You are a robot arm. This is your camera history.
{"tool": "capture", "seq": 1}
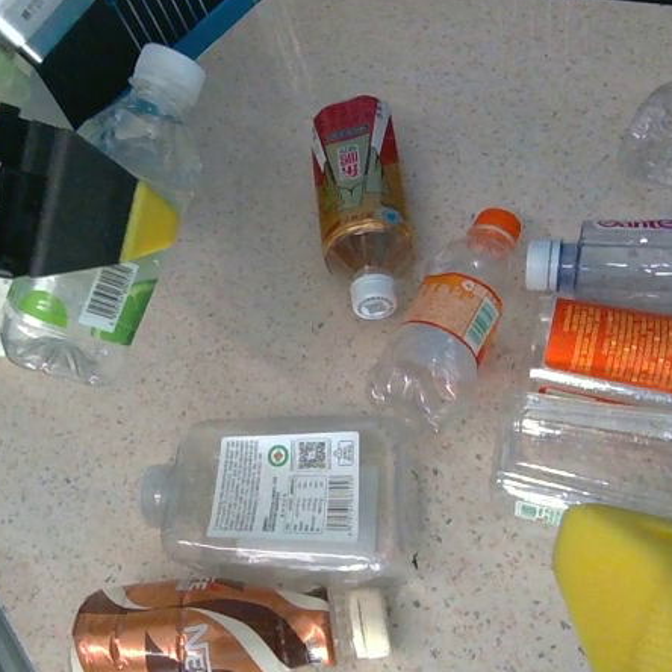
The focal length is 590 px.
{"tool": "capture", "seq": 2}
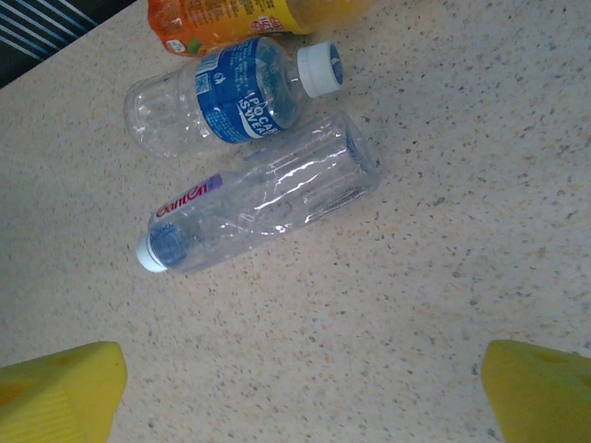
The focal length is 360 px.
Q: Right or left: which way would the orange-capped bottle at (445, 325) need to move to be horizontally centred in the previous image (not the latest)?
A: left
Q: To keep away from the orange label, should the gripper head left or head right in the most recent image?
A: right
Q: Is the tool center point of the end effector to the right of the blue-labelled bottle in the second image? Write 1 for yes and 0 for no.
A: 1
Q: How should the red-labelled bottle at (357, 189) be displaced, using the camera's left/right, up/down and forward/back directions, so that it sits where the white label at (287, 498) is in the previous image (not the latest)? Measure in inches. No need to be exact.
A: 2 to the left, then 7 down, then 4 back
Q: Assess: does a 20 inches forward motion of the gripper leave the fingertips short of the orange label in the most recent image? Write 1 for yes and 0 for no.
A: 0
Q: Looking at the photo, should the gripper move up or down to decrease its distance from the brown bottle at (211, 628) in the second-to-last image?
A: down
